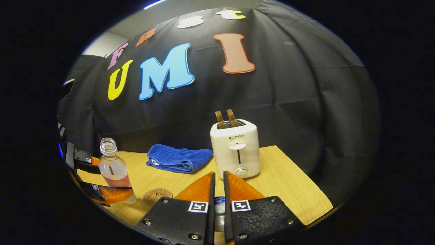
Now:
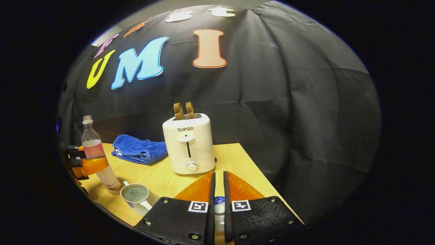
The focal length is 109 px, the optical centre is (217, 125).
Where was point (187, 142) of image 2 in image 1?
[238, 149]
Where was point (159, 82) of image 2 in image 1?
[192, 90]
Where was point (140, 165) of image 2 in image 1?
[181, 174]
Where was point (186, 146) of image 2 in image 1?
[237, 153]
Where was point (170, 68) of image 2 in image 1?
[200, 76]
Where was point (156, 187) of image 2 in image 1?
hidden
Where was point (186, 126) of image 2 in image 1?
[236, 135]
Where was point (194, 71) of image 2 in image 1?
[226, 78]
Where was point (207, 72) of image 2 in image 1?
[238, 77]
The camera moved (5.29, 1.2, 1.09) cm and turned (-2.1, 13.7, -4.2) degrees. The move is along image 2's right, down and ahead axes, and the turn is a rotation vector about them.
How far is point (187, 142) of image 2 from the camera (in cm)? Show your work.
In image 1: (238, 149)
Lens distortion: too large to triangulate
Depth by eye ≈ 24.2 cm
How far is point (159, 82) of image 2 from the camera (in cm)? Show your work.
In image 1: (192, 90)
Lens distortion: too large to triangulate
Depth by eye ≈ 40.1 cm
